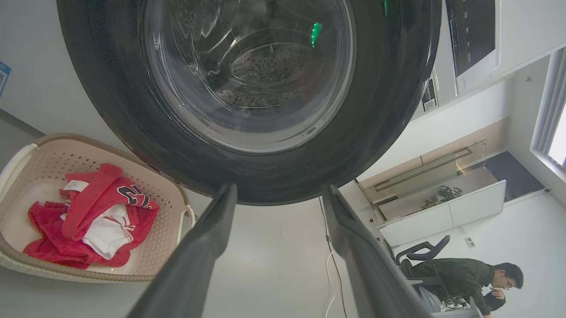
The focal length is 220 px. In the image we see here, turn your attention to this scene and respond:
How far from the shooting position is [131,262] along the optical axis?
404 millimetres

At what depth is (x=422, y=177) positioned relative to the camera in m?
3.361

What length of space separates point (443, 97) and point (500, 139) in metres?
3.682

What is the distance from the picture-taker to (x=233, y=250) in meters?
0.811

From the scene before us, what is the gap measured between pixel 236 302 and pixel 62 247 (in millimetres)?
571

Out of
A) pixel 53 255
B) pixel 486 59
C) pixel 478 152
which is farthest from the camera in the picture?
pixel 478 152

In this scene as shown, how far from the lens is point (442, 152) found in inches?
120.38

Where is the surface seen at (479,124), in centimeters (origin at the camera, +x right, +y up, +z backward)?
(255.2, 60.0, -271.0)

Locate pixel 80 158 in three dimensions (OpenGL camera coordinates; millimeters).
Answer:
(-346, 20, -353)

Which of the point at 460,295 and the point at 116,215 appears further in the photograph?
the point at 460,295

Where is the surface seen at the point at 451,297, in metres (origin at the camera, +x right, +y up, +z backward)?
(1.360, -1.039, -1.689)

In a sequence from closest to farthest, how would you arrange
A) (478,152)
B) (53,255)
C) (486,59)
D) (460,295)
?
(53,255) → (486,59) → (460,295) → (478,152)

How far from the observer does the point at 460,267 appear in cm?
171.5

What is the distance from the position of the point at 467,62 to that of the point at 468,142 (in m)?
3.397

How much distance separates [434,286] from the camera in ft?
5.916

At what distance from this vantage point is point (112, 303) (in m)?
0.407

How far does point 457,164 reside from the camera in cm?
321.9

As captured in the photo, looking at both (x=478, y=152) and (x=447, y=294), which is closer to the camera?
(x=447, y=294)

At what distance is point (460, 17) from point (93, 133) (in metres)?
0.676

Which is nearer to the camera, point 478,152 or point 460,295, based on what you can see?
point 460,295

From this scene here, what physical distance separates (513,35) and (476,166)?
12.579ft

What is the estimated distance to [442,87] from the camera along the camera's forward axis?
424 millimetres

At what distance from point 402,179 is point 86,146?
3.767 metres
